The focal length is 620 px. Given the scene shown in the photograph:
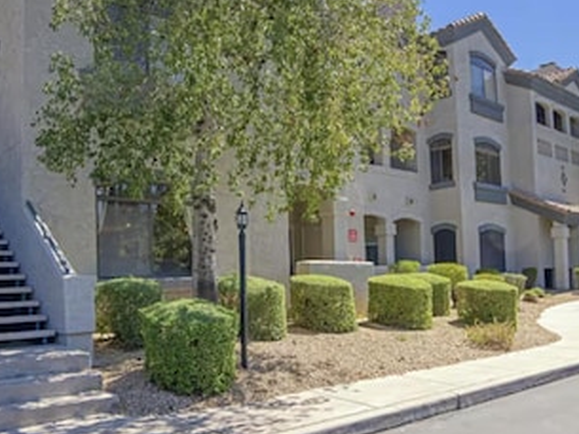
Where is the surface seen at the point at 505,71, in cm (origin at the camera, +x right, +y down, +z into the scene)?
(968, -648, 2812)

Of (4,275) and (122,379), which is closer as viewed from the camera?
(122,379)

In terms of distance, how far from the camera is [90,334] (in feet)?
27.3

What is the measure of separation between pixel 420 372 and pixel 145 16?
6828mm

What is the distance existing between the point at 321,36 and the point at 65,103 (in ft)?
13.0

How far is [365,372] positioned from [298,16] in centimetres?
491

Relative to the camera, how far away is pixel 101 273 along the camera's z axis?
36.5ft

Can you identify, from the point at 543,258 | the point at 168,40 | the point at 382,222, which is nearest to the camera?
the point at 168,40

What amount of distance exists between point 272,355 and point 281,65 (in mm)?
4253

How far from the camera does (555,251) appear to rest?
1069 inches

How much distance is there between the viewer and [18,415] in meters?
6.21

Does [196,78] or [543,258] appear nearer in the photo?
[196,78]

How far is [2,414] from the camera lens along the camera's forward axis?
6165mm

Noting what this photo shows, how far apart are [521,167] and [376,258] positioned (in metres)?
9.60

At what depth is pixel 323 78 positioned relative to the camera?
8158 millimetres

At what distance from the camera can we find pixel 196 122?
8620 millimetres

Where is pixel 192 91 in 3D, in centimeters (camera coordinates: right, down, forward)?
(-119, -153, 775)

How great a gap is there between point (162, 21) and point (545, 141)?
24455 mm

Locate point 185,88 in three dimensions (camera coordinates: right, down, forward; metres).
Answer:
(-1.33, -1.63, 8.03)

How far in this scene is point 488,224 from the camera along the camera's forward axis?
25.5 meters

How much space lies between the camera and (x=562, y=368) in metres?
9.38

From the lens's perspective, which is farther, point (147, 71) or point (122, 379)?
point (147, 71)

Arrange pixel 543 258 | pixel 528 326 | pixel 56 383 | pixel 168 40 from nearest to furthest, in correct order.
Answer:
pixel 56 383 → pixel 168 40 → pixel 528 326 → pixel 543 258
